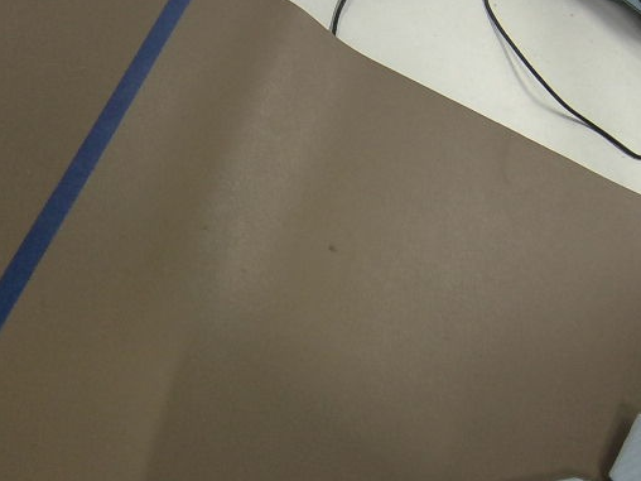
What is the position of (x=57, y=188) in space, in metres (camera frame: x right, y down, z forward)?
(-0.114, -0.022, 0.251)

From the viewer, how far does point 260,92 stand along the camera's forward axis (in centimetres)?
30.0

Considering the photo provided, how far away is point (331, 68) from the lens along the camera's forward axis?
319 millimetres

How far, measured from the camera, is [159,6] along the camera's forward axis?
11.69 inches

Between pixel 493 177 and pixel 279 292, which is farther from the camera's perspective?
pixel 493 177

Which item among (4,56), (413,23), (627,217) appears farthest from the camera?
(413,23)

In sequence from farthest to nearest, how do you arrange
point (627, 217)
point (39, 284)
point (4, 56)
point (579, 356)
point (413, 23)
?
point (413, 23), point (627, 217), point (579, 356), point (4, 56), point (39, 284)

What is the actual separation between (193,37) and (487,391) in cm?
23.0

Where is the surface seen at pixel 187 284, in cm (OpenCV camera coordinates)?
(-5.8, 1.9, 25.7)

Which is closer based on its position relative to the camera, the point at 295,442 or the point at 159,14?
the point at 295,442

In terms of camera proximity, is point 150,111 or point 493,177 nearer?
point 150,111

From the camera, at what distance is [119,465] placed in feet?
0.742

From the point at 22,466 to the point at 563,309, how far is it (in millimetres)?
264

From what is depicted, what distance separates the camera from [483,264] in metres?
0.310

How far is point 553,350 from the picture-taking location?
0.307 metres

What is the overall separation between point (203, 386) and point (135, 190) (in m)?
0.092

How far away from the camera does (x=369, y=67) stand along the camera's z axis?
0.328 metres

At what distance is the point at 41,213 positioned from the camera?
0.807ft

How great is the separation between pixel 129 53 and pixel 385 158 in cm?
14.0

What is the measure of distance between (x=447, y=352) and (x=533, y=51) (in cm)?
35.2

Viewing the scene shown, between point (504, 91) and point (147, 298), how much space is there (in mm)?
374

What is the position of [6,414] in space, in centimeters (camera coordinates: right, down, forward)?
(-11.8, 6.6, 21.9)

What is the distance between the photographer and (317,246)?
28.3cm
